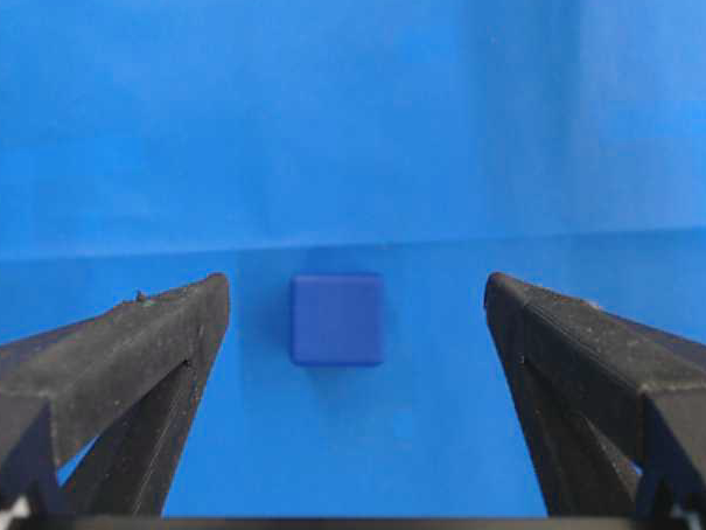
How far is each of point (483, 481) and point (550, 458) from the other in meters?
0.256

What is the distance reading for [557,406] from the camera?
13.4 centimetres

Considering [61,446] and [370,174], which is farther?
[370,174]

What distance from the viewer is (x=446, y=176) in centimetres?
37.8

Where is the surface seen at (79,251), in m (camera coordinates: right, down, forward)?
(-0.138, -0.007, 0.373)

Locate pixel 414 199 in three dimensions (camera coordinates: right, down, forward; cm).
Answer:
(3.1, -3.3, 37.8)

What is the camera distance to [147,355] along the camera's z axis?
0.402ft

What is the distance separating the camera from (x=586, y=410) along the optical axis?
0.351 ft

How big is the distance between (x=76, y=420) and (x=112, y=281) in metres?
0.286

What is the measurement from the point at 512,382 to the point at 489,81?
0.263m

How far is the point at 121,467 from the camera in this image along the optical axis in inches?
5.08

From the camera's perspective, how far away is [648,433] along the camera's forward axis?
8.8 cm

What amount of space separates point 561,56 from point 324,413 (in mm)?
218

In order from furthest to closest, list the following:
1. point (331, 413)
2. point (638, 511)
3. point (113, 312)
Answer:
point (331, 413), point (113, 312), point (638, 511)

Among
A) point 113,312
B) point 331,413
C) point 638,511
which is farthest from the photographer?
point 331,413

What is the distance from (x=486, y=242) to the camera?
0.376 meters

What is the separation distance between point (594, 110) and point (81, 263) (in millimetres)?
272

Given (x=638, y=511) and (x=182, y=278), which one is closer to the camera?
(x=638, y=511)

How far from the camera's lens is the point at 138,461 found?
13.0cm

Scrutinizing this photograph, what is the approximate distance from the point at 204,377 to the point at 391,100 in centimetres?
25.4

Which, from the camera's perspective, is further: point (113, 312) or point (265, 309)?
point (265, 309)

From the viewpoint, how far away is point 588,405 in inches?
4.15

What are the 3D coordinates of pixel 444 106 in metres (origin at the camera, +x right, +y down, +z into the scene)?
(0.046, -0.081, 0.379)
